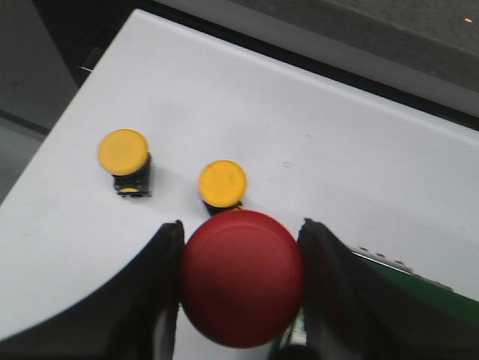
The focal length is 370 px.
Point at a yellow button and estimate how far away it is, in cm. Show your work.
Location: (123, 148)
Endpoints: (98, 152), (147, 152)
Apparent span = 147 - 98 = 49 px
Real span ≈ 3.7 cm
Distance = focal length * real span / apparent span = 370 * 3.7 / 49 = 27.9 cm
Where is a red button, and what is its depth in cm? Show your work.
Location: (242, 262)
Endpoints: (182, 278), (302, 278)
Apparent span = 302 - 182 = 120 px
Real span ≈ 3.6 cm
Distance = focal length * real span / apparent span = 370 * 3.6 / 120 = 11.1 cm
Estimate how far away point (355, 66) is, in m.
0.40
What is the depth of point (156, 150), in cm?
36.8
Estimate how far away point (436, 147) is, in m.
0.39
